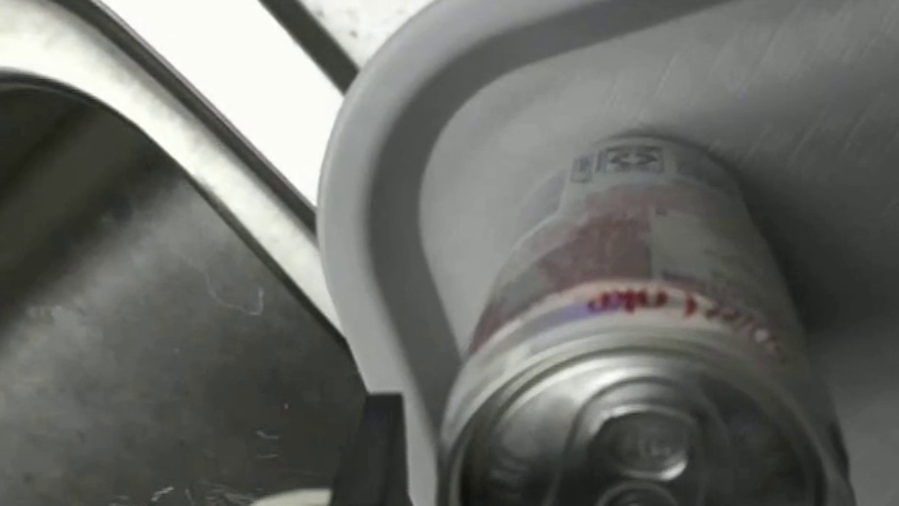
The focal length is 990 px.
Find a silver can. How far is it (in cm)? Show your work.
Position in the image: (643, 453)
Edge pixels: (452, 391), (824, 391)
Size in pixels = 824 - 452 = 372 px
Real size ≈ 4.9 cm
Distance from the camera = focal length * real size / size in pixels = 990 * 4.9 / 372 = 13.0 cm
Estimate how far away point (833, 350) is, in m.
0.230
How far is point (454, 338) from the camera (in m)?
0.239
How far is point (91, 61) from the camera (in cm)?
23.6
